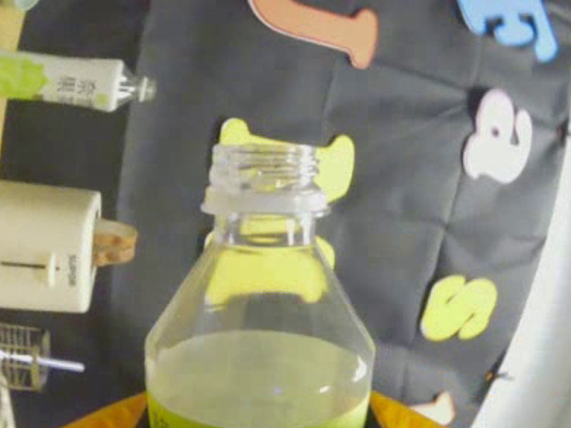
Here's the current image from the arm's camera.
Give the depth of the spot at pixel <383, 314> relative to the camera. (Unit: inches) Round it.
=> Around 40 in
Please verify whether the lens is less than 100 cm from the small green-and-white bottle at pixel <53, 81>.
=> Yes
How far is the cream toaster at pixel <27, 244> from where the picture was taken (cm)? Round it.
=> Around 43 cm
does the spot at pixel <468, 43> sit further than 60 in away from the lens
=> No
